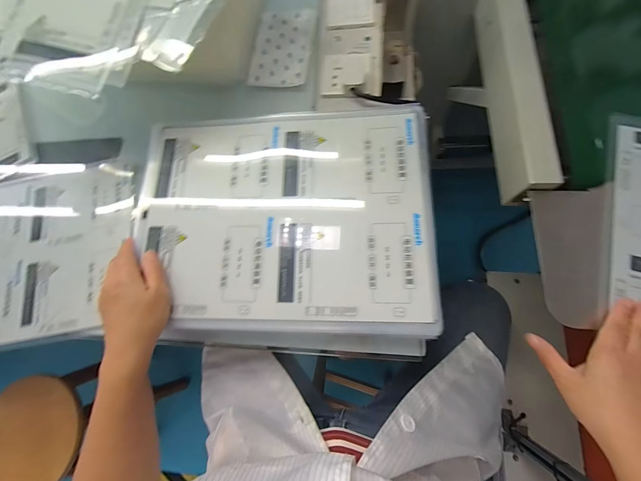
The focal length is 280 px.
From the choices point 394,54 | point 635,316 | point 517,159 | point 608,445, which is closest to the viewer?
point 608,445

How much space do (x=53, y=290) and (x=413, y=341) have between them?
0.56m

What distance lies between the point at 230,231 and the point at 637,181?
1.771 feet

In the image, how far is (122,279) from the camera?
0.33m

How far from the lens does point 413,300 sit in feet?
1.03

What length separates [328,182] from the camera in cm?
36.3

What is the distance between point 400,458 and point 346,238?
0.25 meters

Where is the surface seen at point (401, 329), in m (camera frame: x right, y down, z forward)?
(0.091, 0.100, 0.312)

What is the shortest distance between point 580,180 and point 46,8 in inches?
28.15

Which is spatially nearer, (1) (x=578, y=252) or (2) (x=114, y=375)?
(2) (x=114, y=375)

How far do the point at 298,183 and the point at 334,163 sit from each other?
5.5 centimetres

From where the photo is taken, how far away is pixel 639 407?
26.2cm

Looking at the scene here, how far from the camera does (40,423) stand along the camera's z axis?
0.75 metres

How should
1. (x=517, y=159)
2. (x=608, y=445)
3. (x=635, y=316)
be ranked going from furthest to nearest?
(x=517, y=159), (x=635, y=316), (x=608, y=445)

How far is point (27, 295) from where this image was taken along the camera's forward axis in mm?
438

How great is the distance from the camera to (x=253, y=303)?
334mm

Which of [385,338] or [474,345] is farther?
[474,345]

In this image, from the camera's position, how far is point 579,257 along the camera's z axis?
0.35 metres

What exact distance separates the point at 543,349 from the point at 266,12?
0.70 meters

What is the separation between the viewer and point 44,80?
32.5 cm

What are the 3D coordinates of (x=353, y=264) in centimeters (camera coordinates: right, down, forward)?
(3.9, 2.9, 33.3)

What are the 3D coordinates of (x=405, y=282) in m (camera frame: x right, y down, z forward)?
(0.097, 0.048, 0.319)
